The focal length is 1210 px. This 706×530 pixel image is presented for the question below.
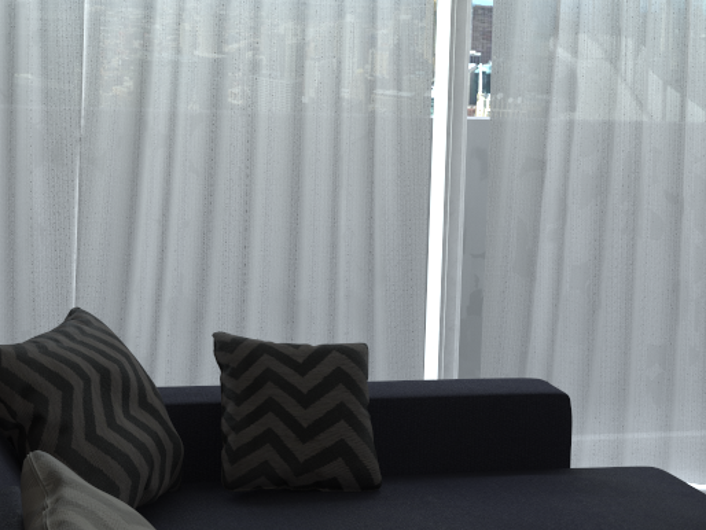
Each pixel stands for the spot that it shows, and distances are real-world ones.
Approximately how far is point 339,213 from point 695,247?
1244 mm

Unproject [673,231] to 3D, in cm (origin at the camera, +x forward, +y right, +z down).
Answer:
(411, 105, -12)

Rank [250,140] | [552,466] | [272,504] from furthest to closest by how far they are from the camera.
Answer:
1. [250,140]
2. [552,466]
3. [272,504]

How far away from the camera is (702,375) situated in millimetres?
4248

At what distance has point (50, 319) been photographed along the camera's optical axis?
11.9 feet

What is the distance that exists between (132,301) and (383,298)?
31.9 inches

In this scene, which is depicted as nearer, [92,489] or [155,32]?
[92,489]

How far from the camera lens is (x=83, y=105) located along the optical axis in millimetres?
3536

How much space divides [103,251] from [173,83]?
21.8 inches

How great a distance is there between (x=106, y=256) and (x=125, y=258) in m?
0.09

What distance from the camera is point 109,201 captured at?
3.65 metres

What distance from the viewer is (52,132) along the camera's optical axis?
11.6 ft

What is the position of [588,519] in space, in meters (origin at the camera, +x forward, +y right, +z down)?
(2.99, 0.54, 0.58)

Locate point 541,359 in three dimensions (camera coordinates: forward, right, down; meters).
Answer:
(4.08, 0.61, 0.30)

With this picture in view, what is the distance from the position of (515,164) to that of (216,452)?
1439 millimetres

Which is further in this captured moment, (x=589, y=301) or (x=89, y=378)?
(x=589, y=301)

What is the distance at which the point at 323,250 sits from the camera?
152 inches

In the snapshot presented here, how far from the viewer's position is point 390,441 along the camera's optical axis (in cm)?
330

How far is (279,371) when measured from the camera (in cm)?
310

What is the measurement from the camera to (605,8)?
3936 mm

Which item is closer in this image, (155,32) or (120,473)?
(120,473)

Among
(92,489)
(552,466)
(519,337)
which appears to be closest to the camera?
(92,489)

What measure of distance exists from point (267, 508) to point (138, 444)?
37 cm
